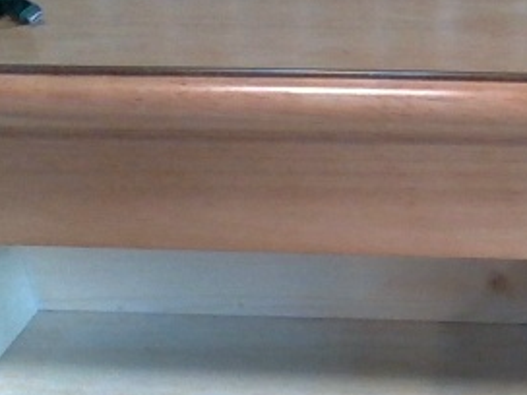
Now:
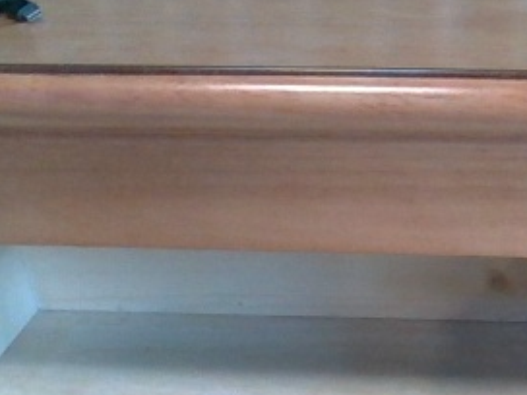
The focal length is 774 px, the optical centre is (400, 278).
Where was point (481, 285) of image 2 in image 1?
[482, 287]
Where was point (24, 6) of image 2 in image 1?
[26, 8]
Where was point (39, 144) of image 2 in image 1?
[41, 145]
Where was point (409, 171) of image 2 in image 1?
[411, 173]
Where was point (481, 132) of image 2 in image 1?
[483, 134]
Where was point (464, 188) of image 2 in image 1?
[465, 190]
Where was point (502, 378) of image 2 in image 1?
[502, 380]
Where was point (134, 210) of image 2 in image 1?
[136, 211]
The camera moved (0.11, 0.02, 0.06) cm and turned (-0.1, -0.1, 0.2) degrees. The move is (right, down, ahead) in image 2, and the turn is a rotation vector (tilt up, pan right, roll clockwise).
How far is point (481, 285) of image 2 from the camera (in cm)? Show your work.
Match in image 1: (482, 287)
Lens distortion: small
With the camera's turn undone = (482, 287) rotated by (0.1, 0.1, -0.2) degrees = (483, 285)
Parallax in x = 483 - 481 = 2 px, too small to triangulate
Estimated depth ≈ 50.6 cm
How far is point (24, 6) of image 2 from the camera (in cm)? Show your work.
Match in image 1: (26, 8)
Lens distortion: small
With the camera's turn undone = (26, 8) rotated by (0.1, 0.1, -0.2) degrees = (26, 8)
Parallax in x = 26 - 24 = 2 px, too small to triangulate
Estimated depth ≈ 39.6 cm
